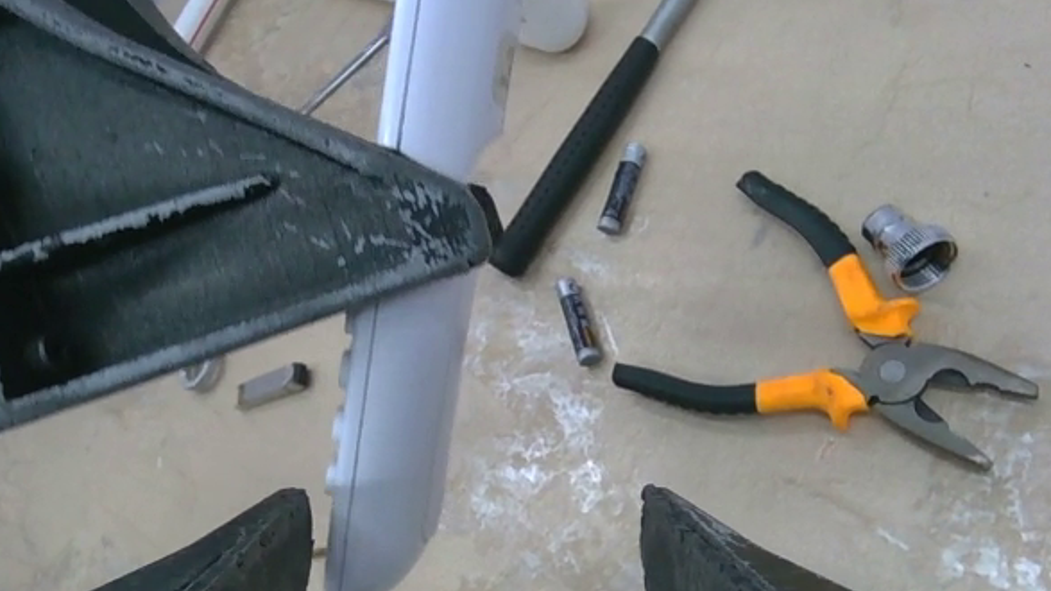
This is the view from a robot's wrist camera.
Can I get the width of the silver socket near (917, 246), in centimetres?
Close to 1.9 cm.

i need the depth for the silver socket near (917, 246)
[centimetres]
The camera is 25.9 cm from the silver socket near (917, 246).

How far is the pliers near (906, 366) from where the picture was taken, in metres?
About 0.260 m.

